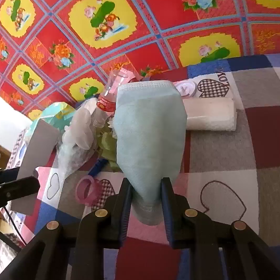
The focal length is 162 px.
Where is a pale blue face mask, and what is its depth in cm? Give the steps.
Location: (149, 133)
Opposite edges: (116, 155), (183, 151)
Size in pixels = √((183 − 116)² + (155 − 151)²) = 67 px
Actual size ≈ 5.2 cm
Depth = focal length × actual size ÷ size in pixels = 162 × 5.2 ÷ 67 = 12.6 cm
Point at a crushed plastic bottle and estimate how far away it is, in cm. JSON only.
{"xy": [110, 96], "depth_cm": 22.1}
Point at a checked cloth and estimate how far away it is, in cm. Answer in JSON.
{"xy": [277, 148], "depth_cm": 12.8}
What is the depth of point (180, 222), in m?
0.074
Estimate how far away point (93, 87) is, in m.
0.356
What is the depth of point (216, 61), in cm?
23.3
